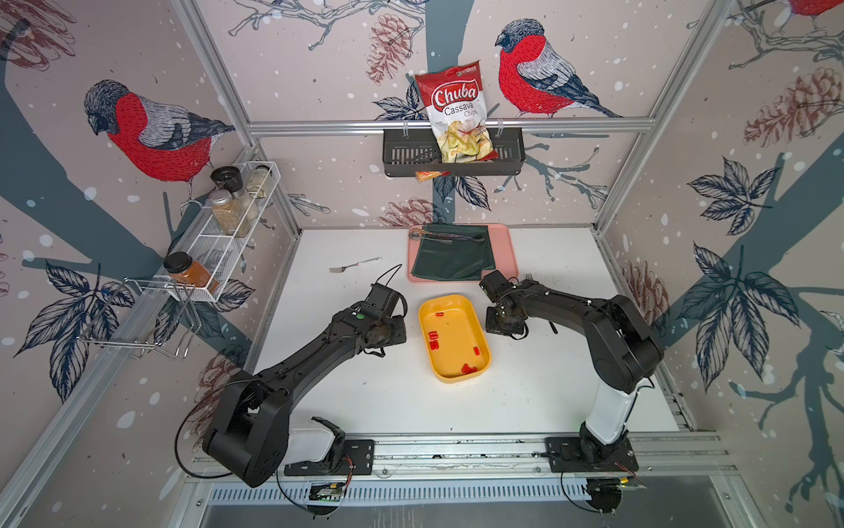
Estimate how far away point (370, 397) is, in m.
0.831
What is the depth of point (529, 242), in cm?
119.8
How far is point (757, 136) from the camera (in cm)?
66.4
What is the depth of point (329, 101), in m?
0.915
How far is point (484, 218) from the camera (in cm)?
125.8
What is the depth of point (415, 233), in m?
1.195
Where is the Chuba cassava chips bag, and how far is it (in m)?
(454, 97), 0.830 m
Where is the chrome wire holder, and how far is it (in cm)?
(162, 320), 68.6 cm
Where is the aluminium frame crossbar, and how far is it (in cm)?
(256, 127), 94.3 cm
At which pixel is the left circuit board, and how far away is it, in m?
(322, 491), 0.716 m
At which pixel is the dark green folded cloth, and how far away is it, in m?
(445, 252), 1.153 m
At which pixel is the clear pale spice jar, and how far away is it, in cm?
(256, 178), 86.8 cm
